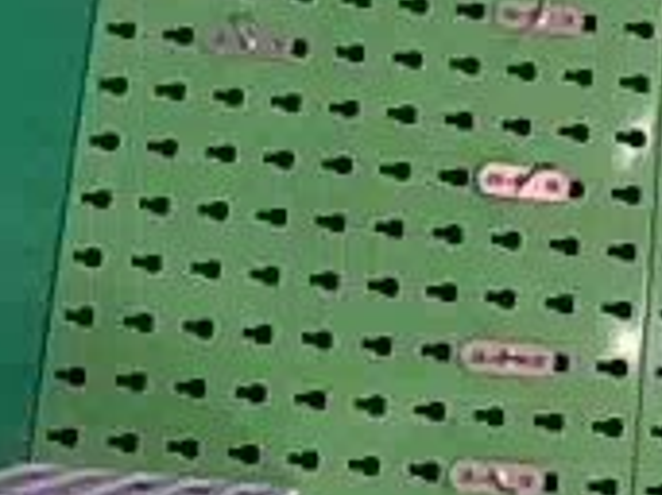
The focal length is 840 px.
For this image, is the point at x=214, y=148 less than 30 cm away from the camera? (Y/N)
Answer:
N
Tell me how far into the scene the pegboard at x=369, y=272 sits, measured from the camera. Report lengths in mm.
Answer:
It's about 713 mm away.
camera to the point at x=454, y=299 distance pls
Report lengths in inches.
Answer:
The camera is 28.6 in from the point at x=454, y=299.
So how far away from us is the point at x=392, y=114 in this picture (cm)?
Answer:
74.6 cm or so.
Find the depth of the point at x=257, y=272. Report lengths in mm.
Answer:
The point at x=257, y=272 sits about 755 mm away.
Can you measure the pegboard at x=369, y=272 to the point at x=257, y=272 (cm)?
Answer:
Approximately 10.5 cm.
